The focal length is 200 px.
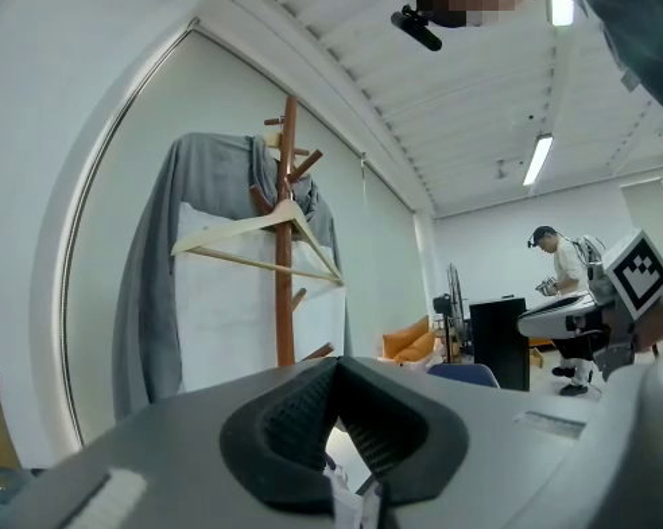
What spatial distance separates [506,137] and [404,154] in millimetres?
1366

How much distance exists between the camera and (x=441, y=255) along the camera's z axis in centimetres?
359.5

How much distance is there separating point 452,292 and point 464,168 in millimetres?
2076

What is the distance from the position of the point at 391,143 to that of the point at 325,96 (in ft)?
3.436

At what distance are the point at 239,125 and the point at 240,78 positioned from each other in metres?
0.368

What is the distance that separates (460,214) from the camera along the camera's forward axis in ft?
11.464

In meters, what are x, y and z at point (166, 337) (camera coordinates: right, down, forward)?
(-0.207, 0.093, 0.210)

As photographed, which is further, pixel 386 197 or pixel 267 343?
pixel 386 197

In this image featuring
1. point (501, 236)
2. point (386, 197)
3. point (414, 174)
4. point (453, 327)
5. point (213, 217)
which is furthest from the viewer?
point (501, 236)

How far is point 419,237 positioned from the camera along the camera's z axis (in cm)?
324.6

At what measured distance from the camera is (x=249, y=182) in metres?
0.373

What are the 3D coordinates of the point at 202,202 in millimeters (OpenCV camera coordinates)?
(-212, -100, 296)

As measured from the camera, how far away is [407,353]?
141.7 centimetres

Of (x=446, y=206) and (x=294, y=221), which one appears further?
(x=446, y=206)

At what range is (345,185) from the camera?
1609 millimetres

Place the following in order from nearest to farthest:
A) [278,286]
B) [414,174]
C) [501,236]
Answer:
[278,286]
[414,174]
[501,236]

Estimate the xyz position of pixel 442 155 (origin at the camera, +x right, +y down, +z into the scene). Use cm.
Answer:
(148.3, -145.8, 230.3)

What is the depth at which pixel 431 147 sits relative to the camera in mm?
2159

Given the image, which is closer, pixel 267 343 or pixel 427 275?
pixel 267 343

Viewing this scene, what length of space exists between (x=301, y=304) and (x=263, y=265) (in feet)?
0.630

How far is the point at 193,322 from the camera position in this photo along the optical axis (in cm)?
26.3

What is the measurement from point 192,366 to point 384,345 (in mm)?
1542

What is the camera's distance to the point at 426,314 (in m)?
2.928
